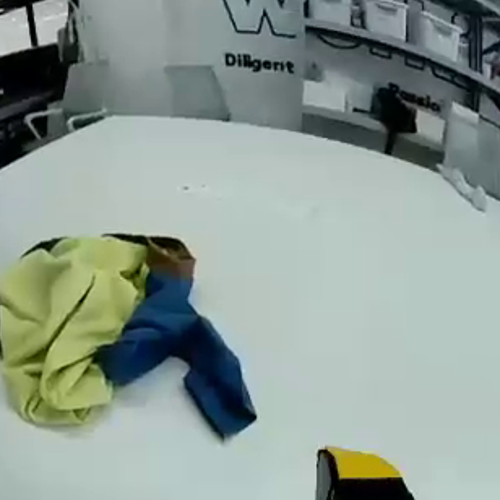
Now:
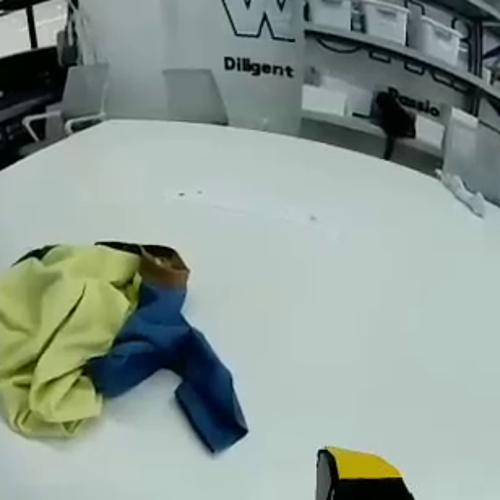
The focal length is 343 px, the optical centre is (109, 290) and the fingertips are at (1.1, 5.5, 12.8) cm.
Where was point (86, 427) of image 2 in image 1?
[97, 414]
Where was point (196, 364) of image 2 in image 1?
[204, 352]
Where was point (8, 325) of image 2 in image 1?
[18, 315]
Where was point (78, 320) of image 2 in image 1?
[88, 309]
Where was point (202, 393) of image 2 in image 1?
[211, 380]
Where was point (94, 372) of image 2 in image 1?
[105, 360]
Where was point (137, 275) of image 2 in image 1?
[144, 265]
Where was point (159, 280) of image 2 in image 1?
[166, 269]
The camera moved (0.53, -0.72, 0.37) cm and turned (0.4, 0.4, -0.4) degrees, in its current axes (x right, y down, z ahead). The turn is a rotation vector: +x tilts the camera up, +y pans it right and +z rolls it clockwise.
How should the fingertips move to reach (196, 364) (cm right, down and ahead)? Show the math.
Same point in image 1: (204, 352)
Lens distortion: small
Without the rotation = (204, 352) rotated by (-0.4, -0.4, 0.4) degrees = (201, 355)
Shift in y = 355 - 364 = -9 px, too small to triangulate
Depth by eye ≈ 26.7 cm
Right of the camera ≈ 7.1 cm
Down from the camera ≈ 6.1 cm
From the fingertips = (right, down, depth) - fingertips = (7.1, 6.1, 26.7) - (1.1, 5.5, 12.8) = (6.0, 0.6, 13.9) cm
Between the fingers? no
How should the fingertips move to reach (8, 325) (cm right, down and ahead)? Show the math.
Same point in image 1: (18, 315)
Lens distortion: small
Without the rotation = (18, 315) rotated by (-0.4, -0.4, 0.4) degrees = (15, 317)
Shift in y = 317 - 325 = -8 px, too small to triangulate
Depth by eye ≈ 31.0 cm
Right of the camera ≈ -9.4 cm
Down from the camera ≈ 3.3 cm
From the fingertips = (right, down, depth) - fingertips = (-9.4, 3.3, 31.0) - (1.1, 5.5, 12.8) = (-10.5, -2.2, 18.2) cm
Between the fingers? no
